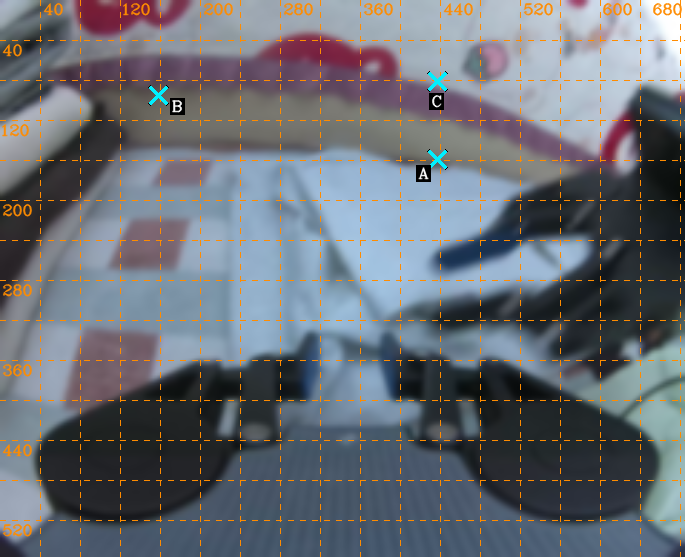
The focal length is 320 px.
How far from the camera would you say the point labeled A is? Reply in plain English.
The point labeled A lies at roughly 50.2 cm from the camera.
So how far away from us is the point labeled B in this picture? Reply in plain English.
The camera's distance to the point labeled B comes out to 34.3 cm.
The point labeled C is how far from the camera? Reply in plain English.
The distance from the camera to the point labeled C is 40.9 cm.
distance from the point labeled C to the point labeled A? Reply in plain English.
The 3D distance between the point labeled C and the point labeled A comes to 13.8 cm.
